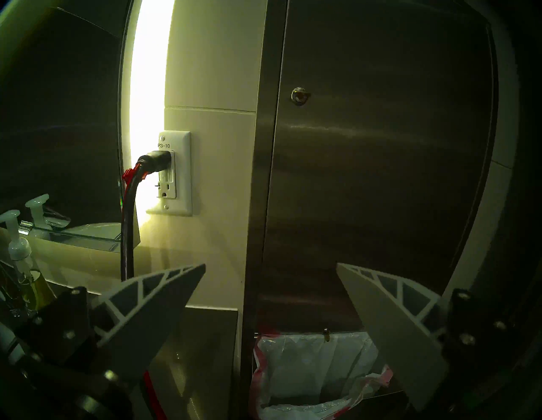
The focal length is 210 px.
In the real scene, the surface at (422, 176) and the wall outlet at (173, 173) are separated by 37.3 centimeters, point to point.
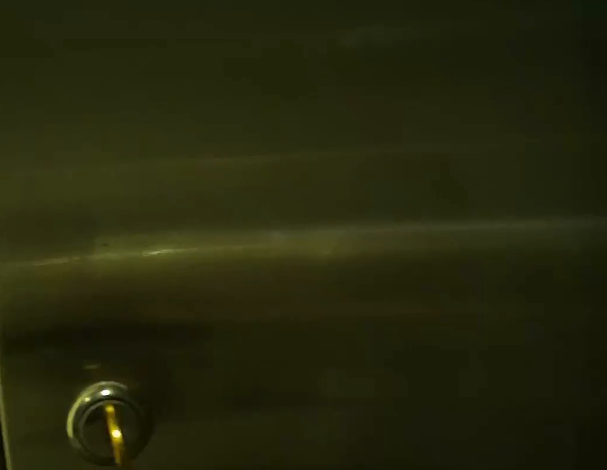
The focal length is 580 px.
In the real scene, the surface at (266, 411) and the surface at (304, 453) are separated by 1.7 centimeters, point to point.
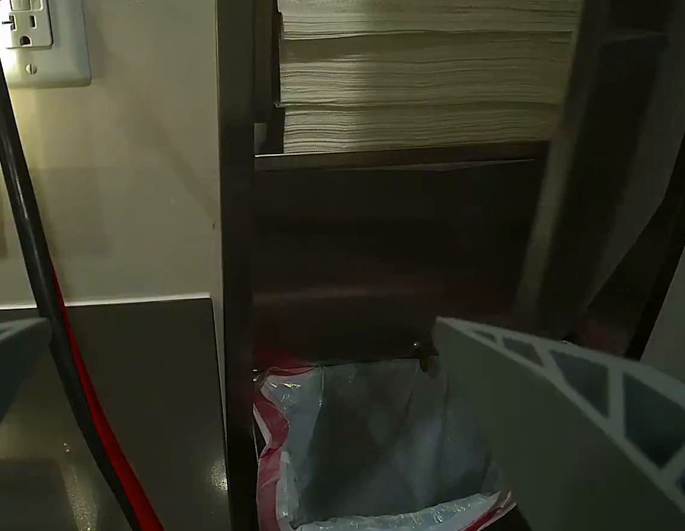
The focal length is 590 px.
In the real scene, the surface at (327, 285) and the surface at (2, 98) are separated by 32.6 centimeters, point to point.
